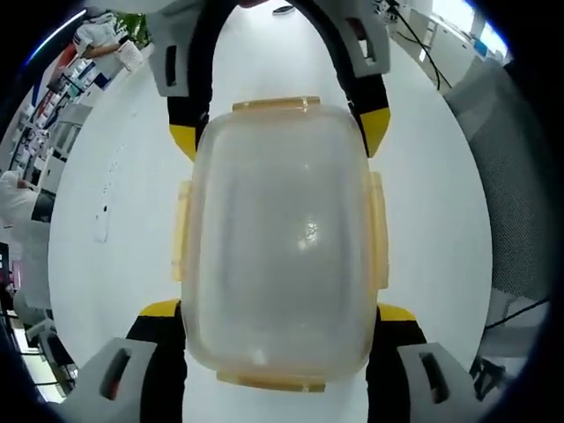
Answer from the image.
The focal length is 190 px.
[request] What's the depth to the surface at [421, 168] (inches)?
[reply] 6.2
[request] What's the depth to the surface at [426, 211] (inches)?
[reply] 5.8
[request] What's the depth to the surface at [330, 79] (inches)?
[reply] 7.8
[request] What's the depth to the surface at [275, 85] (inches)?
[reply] 8.2
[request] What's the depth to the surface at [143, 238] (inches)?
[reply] 7.2
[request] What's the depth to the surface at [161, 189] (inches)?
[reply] 7.6
